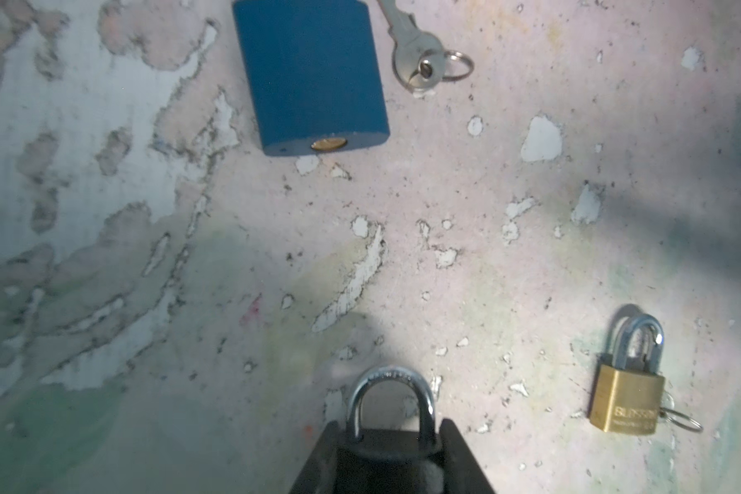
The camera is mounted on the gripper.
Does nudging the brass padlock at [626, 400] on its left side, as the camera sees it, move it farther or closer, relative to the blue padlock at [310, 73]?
Farther.
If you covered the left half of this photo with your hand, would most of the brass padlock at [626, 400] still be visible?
Yes.
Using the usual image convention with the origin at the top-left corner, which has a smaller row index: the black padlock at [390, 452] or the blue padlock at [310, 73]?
The blue padlock.
